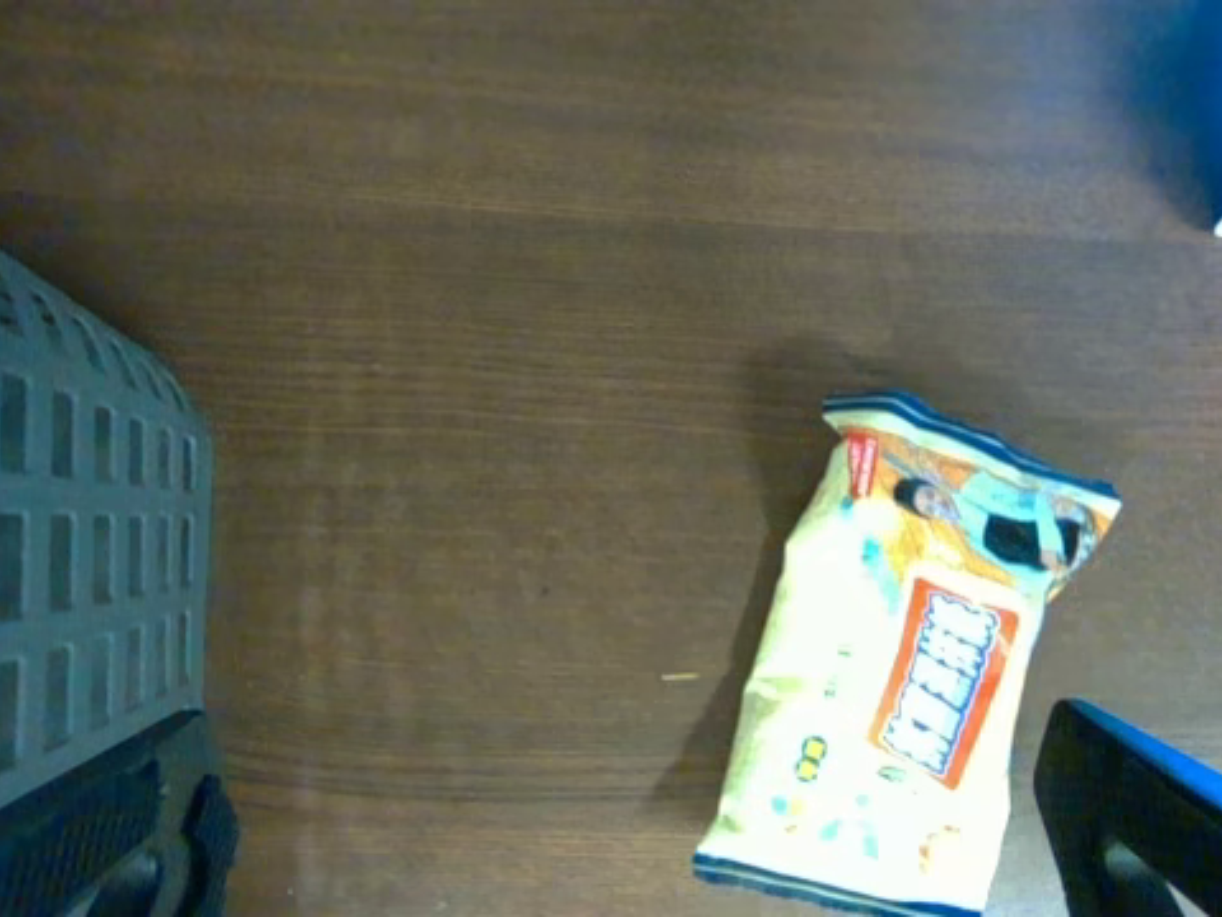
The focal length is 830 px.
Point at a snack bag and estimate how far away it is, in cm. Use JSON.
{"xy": [948, 533], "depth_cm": 33.8}
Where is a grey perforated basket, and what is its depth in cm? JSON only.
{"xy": [14, 436], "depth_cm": 20.2}
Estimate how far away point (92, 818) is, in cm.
7.7
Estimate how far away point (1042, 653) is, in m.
0.384
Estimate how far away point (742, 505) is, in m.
0.383
